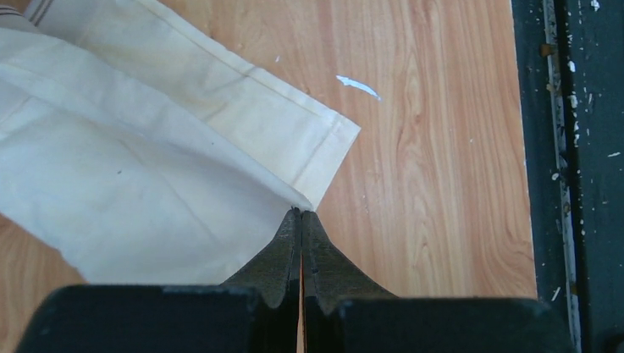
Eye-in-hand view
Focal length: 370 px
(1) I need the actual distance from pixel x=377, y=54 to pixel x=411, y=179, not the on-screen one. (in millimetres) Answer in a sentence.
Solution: The vector from pixel x=377, y=54 to pixel x=411, y=179 has a length of 86 millimeters.
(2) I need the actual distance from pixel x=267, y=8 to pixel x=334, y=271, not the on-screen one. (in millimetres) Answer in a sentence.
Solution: The vector from pixel x=267, y=8 to pixel x=334, y=271 has a length of 196 millimeters.
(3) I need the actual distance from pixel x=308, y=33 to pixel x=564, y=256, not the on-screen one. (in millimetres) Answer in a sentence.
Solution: The vector from pixel x=308, y=33 to pixel x=564, y=256 has a length of 256 millimeters.
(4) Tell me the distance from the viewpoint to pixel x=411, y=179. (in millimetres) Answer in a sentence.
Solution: The camera is separated from pixel x=411, y=179 by 252 millimeters.
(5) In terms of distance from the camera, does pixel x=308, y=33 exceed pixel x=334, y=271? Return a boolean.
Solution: True
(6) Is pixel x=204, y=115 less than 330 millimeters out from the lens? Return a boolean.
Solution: True
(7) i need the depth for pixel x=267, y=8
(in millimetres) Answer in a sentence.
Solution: In camera coordinates, pixel x=267, y=8 has a depth of 230 millimeters.
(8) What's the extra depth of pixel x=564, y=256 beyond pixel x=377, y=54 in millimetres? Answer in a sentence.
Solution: In this image, pixel x=564, y=256 is behind pixel x=377, y=54 by roughly 45 millimeters.
